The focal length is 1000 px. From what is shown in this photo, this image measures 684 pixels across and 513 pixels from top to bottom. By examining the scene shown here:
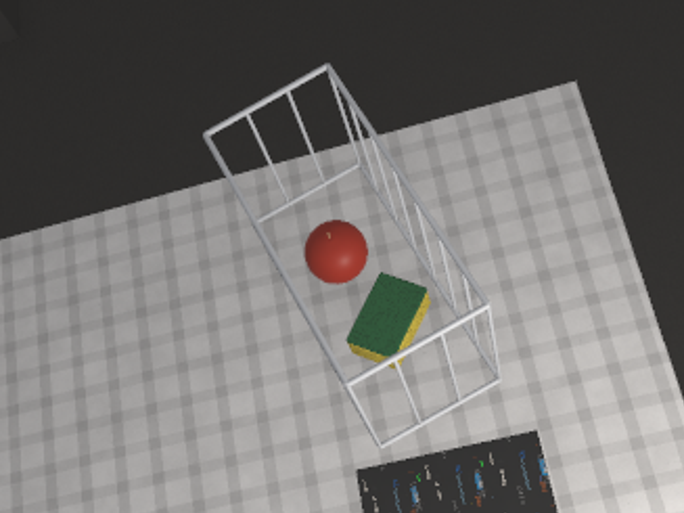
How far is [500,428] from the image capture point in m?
1.105

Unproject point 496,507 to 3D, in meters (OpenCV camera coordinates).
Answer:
(0.160, 0.257, 1.001)

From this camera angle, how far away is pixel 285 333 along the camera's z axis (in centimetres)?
122.1

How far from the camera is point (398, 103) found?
2.185m

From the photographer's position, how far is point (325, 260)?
118.6 centimetres

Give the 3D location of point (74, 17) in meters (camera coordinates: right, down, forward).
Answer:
(-0.645, -0.569, 2.513)

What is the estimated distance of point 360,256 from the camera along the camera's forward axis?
1197 millimetres

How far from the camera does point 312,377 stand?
1.184m

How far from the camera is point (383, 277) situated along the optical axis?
3.893 feet

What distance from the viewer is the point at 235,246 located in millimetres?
1299

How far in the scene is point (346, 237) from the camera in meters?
1.190
